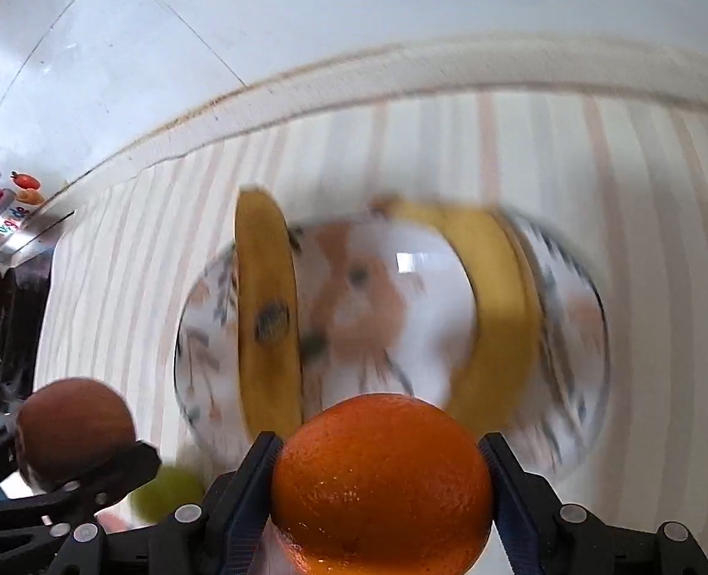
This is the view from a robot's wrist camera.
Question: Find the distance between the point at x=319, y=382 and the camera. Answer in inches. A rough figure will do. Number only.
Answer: 9

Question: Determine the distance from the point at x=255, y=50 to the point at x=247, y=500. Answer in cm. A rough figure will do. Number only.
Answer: 32

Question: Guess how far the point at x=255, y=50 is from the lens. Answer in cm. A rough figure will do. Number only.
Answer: 27

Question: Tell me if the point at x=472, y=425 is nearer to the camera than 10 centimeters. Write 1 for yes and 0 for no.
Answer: 0

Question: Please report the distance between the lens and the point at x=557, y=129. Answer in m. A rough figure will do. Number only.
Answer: 0.23

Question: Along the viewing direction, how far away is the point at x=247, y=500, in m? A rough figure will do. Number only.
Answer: 0.08

